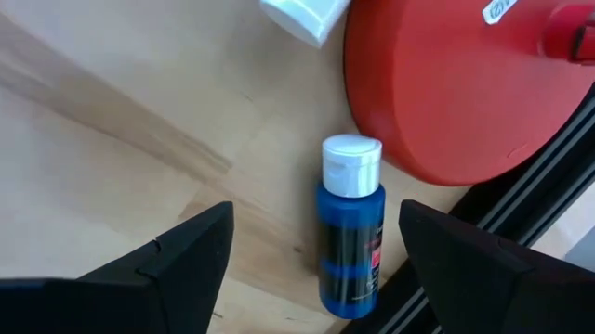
What's the depth of the blue paint bottle near (349, 242) in this frame? Roughly is fine. It's about 0.15 meters away.
Work out how far point (374, 315) is from the camera's viewpoint. Roughly is fine. Looks like 0.21 meters.
Point (441, 199) is how far from the camera? Roughly is fine. Its depth is about 0.20 meters.
depth from camera for point (16, 190)
Roughly is fine. 0.12 meters or so.
i need the depth for point (380, 286)
Roughly is fine. Its depth is about 0.21 meters.
